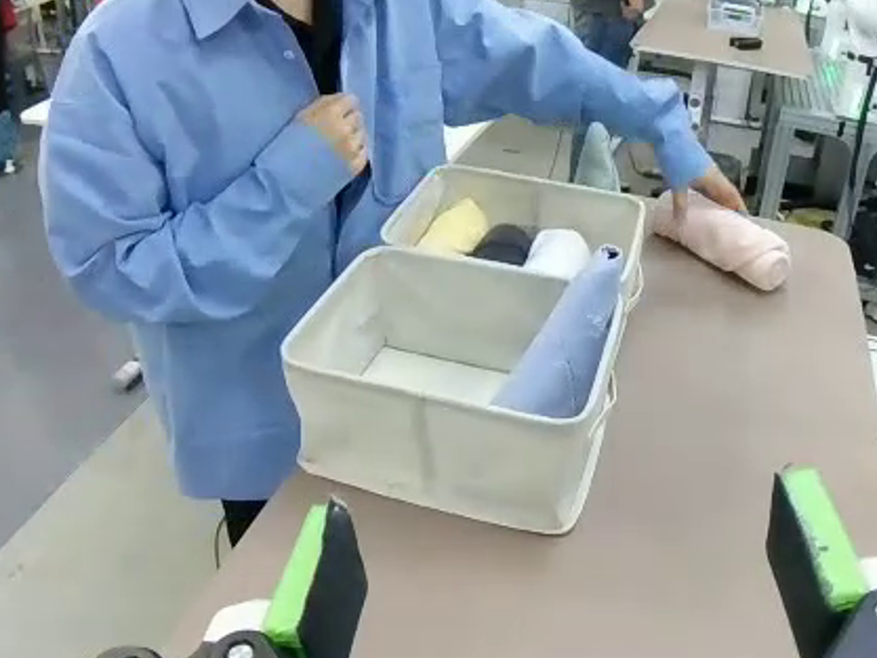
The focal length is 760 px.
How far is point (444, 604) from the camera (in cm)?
60.4
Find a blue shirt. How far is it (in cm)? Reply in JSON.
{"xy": [198, 230], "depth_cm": 66.7}
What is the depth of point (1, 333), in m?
2.34
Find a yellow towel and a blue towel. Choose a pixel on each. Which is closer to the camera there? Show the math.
Yellow towel: at (459, 230), depth ≈ 97.6 cm
Blue towel: at (554, 377), depth ≈ 68.5 cm
Compare the depths: 68.5 < 97.6
Answer: blue towel
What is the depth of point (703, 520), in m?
0.69
